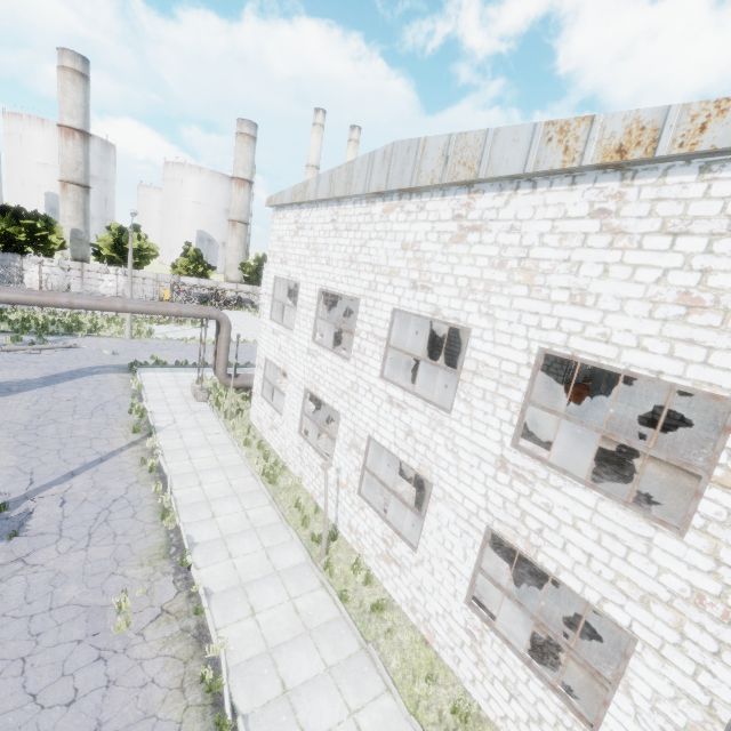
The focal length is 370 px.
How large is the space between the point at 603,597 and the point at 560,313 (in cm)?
488

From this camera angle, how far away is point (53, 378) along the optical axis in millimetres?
20672

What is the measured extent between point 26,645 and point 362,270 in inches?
472

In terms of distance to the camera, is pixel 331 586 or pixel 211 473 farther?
pixel 211 473

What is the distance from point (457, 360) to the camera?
2025 cm

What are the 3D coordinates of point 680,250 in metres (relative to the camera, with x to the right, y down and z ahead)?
(4.58, -1.67, 5.32)

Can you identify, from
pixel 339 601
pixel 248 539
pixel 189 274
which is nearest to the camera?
pixel 339 601

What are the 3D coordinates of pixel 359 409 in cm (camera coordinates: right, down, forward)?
(-20, 141, 1176)

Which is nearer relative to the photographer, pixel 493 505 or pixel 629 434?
pixel 493 505

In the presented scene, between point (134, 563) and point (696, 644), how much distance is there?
1208 centimetres

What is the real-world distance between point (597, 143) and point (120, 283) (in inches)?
1784

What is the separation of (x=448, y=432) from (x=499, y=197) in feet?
17.5

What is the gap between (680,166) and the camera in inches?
209

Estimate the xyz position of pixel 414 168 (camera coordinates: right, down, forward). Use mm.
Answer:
(1241, -5037, 9344)

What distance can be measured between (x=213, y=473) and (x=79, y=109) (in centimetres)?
10131

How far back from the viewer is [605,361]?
609 cm

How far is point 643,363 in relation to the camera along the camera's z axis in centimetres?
567

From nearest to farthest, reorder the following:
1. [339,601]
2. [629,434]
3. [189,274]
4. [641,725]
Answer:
[641,725] → [339,601] → [629,434] → [189,274]

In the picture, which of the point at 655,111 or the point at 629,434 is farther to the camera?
the point at 629,434

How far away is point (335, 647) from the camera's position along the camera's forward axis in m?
8.74

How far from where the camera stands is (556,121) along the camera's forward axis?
645 centimetres

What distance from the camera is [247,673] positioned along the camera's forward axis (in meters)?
7.86

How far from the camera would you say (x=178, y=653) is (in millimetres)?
7988
